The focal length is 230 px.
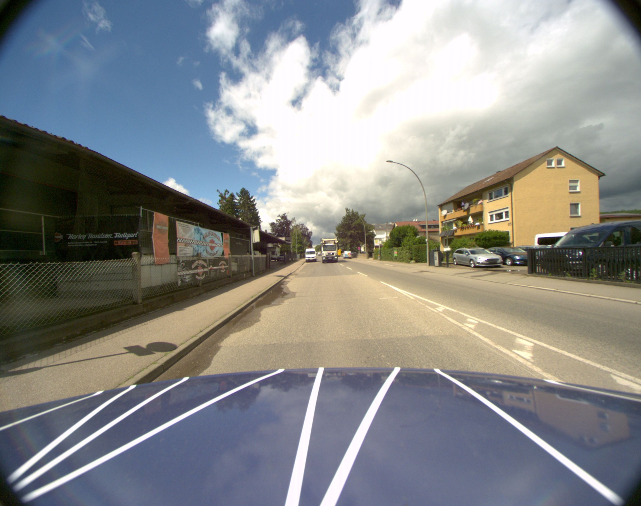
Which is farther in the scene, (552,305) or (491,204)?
(491,204)

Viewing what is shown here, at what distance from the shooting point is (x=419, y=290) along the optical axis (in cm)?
925

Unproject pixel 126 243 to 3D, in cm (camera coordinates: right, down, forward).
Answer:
(-587, -36, 679)

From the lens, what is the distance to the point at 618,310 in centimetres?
583

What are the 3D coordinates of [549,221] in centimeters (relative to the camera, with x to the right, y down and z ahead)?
(2540, -374, 2516)

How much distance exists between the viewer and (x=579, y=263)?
9.54 m

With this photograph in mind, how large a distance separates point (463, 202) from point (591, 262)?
91.0 feet

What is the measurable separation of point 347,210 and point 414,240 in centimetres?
3416

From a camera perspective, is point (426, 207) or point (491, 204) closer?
point (426, 207)

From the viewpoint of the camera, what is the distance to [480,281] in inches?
458

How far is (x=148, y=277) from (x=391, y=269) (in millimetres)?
17362

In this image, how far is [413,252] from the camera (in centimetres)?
2533

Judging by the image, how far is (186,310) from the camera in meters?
6.56

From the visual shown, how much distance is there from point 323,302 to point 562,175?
111 ft

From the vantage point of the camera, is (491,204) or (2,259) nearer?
(2,259)

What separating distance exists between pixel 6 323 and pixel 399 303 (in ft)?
31.3

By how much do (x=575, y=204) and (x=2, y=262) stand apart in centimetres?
4228

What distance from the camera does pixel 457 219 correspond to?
3578cm

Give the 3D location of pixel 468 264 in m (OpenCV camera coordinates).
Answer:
(11.45, 0.70, 17.62)

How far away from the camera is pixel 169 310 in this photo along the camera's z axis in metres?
6.49

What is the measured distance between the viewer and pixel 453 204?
36002 mm

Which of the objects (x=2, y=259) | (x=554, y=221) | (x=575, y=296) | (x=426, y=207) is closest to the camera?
(x=2, y=259)

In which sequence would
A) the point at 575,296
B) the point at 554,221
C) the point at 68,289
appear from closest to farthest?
the point at 68,289 → the point at 575,296 → the point at 554,221
